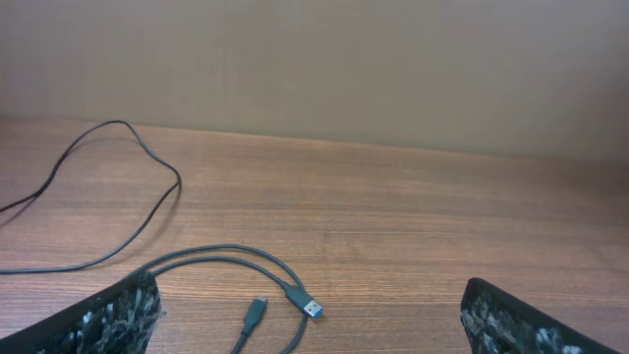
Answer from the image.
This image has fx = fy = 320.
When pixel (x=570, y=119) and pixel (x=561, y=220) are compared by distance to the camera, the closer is pixel (x=561, y=220).
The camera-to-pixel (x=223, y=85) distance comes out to 57 cm.
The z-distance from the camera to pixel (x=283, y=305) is 29 cm.
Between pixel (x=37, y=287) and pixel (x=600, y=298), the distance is 57 cm.
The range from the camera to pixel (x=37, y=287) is 27 cm.
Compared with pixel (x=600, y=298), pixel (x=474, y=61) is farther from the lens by 24 cm.
